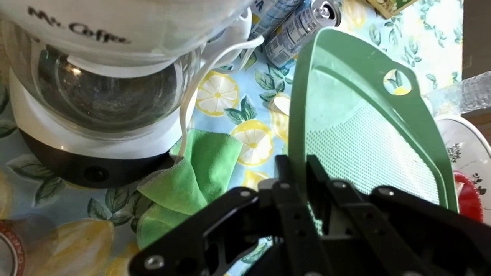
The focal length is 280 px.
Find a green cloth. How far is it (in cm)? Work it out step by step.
Position in the image: (185, 186)
Opposite edges: (137, 237), (230, 135)
Apparent size = √((230 − 137)² + (237 − 135)²) = 138 px
Physical size ≈ 16.4 cm
Distance from the camera = focal length × physical size ÷ apparent size = 280 × 16.4 ÷ 138 = 33.3 cm
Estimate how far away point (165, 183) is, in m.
0.299
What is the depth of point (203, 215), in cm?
10.6
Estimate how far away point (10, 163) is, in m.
0.291
